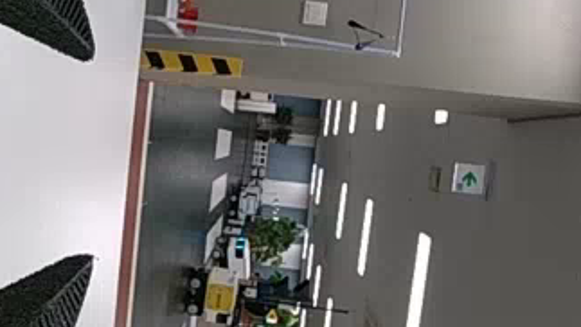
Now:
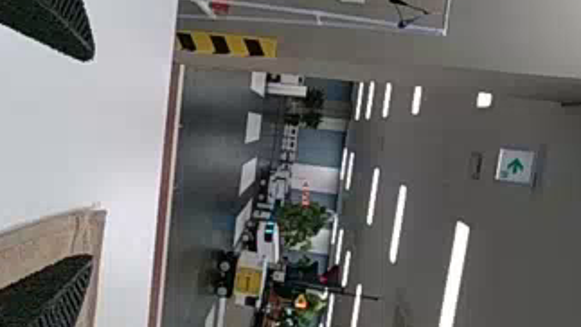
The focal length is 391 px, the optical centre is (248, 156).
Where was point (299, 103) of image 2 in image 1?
[269, 119]
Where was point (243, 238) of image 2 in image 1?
[214, 254]
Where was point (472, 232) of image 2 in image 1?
[433, 243]
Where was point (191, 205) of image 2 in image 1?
[160, 222]
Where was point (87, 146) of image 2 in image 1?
[55, 161]
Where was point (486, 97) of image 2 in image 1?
[442, 115]
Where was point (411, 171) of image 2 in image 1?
[377, 185]
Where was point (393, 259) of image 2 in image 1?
[361, 272]
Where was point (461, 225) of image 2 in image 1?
[423, 236]
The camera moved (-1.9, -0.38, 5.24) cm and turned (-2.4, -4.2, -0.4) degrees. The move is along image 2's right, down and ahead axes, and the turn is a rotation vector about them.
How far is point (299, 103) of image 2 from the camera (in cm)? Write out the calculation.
Same point in image 1: (269, 119)
Lens distortion: small
Without the rotation = (269, 119) rotated by (2.4, 4.2, 0.4) degrees = (298, 102)
Disparity in x = 298 - 299 = -1 px, too small to triangulate
Depth ≈ 1418.2 cm
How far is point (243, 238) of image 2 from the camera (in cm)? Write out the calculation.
Same point in image 1: (214, 254)
Lens distortion: small
Without the rotation = (214, 254) rotated by (2.4, 4.2, 0.4) degrees = (242, 236)
Disparity in y = 236 - 238 = -2 px, too small to triangulate
Depth ≈ 758.1 cm
